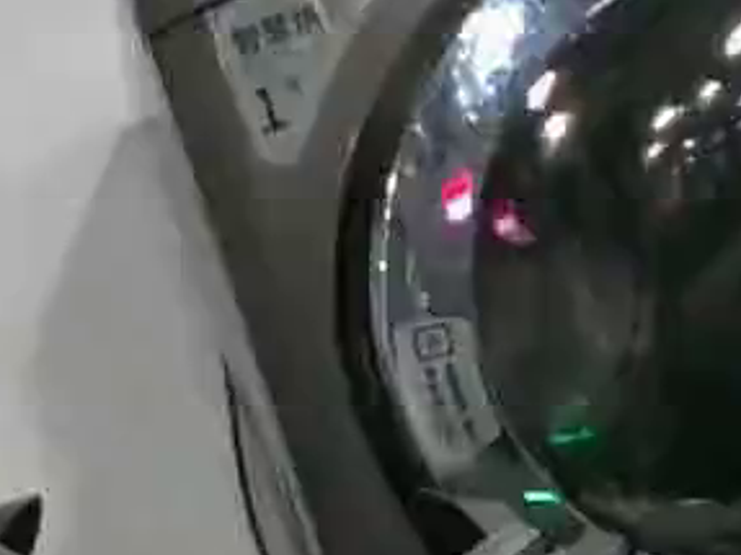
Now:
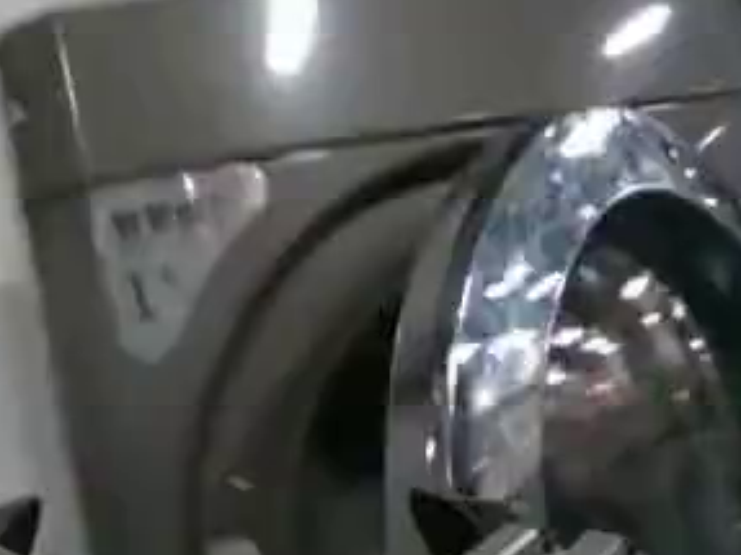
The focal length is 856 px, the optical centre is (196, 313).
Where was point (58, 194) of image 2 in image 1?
[175, 21]
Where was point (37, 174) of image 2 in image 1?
[153, 7]
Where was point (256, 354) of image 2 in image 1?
[391, 149]
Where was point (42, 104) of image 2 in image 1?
out of view
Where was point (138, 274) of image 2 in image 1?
[264, 87]
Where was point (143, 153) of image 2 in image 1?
out of view
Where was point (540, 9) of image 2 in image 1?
out of view
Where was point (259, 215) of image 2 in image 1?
[378, 6]
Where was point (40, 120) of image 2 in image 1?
out of view
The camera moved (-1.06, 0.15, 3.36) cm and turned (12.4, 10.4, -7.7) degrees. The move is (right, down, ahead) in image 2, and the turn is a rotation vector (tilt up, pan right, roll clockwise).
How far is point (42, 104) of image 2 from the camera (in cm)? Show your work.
Same point in image 1: out of view, so can't triangulate
Estimated depth ~ 62.4 cm
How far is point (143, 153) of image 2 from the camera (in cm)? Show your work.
Same point in image 1: out of view, so can't triangulate
Estimated depth ~ 62.5 cm
